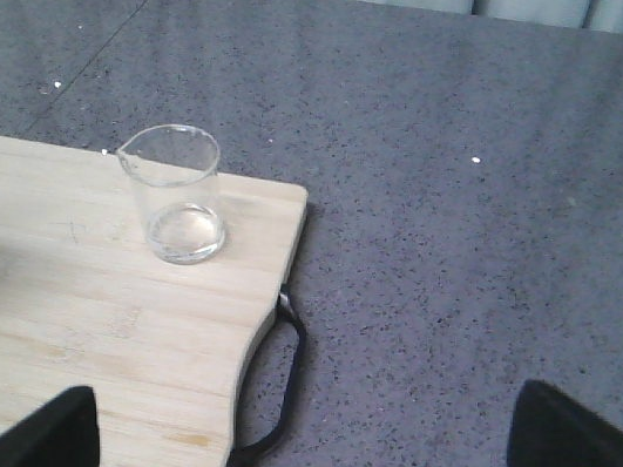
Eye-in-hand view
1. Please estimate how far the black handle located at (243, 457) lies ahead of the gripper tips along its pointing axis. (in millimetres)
106 millimetres
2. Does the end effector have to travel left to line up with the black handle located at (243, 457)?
Yep
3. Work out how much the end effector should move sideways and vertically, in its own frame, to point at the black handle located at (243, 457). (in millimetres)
30 millimetres left; 93 millimetres down
